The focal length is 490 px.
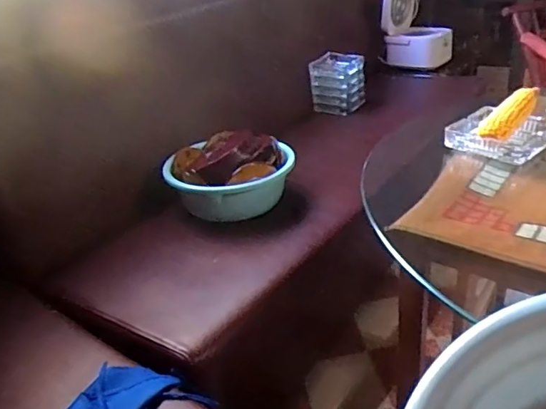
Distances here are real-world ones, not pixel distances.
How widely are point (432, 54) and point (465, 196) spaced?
4.294 feet

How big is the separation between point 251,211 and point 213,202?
114 mm

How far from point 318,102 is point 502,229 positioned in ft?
3.645

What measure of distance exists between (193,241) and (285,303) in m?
0.244

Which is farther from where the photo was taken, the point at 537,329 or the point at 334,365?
the point at 334,365

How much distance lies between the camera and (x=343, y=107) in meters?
1.672

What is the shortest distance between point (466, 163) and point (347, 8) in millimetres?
1391

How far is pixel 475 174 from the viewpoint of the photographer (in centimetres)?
82.4

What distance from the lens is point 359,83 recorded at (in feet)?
5.521

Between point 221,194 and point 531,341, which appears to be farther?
point 221,194

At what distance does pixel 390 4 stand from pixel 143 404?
67.32 inches

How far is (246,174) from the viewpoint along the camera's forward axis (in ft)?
3.687

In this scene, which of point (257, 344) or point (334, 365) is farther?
point (334, 365)

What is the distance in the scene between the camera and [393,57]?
197.7 centimetres

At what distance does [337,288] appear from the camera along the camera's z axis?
3.807 feet

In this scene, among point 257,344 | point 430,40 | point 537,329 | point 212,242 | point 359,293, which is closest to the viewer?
point 537,329

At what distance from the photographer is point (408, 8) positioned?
6.536 ft

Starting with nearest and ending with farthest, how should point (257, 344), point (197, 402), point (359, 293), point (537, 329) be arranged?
point (537, 329) < point (197, 402) < point (257, 344) < point (359, 293)

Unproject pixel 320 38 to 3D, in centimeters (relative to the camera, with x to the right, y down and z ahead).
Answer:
(19.6, -68.4, 202.1)

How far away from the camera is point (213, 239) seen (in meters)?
1.108

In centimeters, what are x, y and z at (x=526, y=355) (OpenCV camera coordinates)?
(20.9, 12.5, 40.4)

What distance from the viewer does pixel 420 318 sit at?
2.511ft

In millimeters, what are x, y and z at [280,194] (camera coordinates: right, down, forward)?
(19, -25, 1202)
